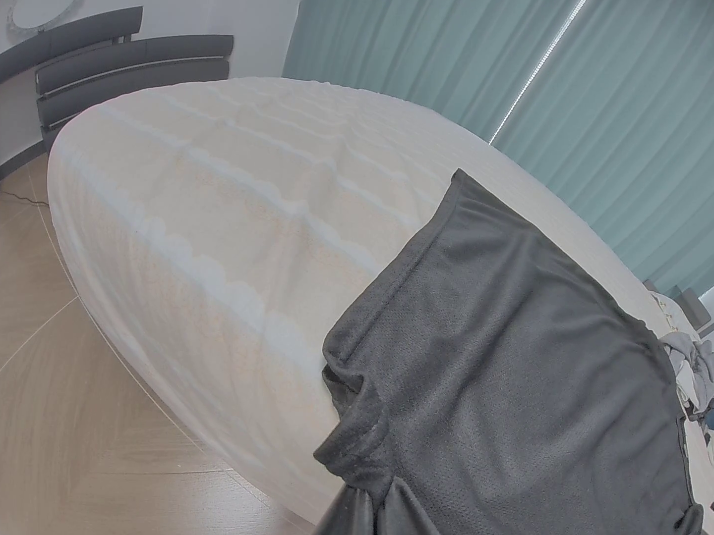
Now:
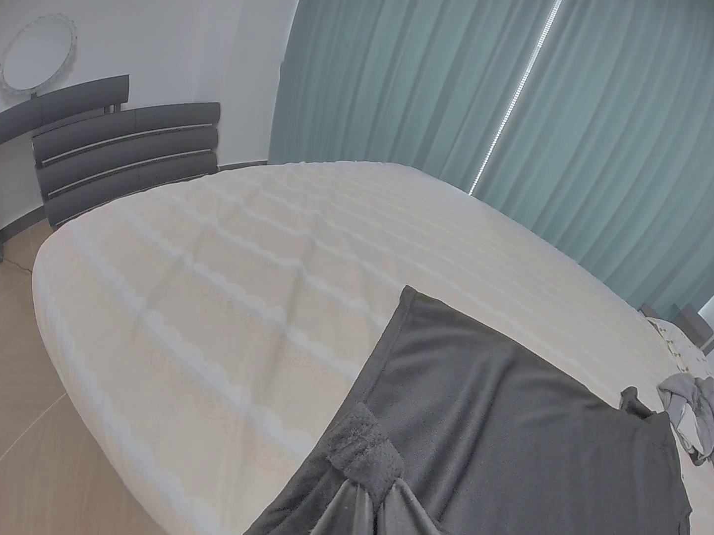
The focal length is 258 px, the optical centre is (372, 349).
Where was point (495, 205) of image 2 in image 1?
[512, 157]
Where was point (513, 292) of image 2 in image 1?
[534, 216]
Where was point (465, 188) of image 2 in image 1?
[485, 138]
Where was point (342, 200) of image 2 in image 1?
[371, 113]
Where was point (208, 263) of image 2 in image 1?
[251, 127]
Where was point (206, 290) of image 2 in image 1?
[253, 141]
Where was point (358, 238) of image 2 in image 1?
[392, 139]
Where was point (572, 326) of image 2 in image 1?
[586, 260]
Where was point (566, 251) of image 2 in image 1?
[578, 214]
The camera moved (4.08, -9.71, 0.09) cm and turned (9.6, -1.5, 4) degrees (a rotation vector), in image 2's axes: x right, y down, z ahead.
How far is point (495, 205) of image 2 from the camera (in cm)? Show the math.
Match in image 1: (512, 157)
Lens distortion: too large to triangulate
Depth by eye ≈ 130.6 cm
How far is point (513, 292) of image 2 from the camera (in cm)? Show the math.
Match in image 1: (534, 216)
Lens distortion: too large to triangulate
Depth by eye ≈ 43.7 cm
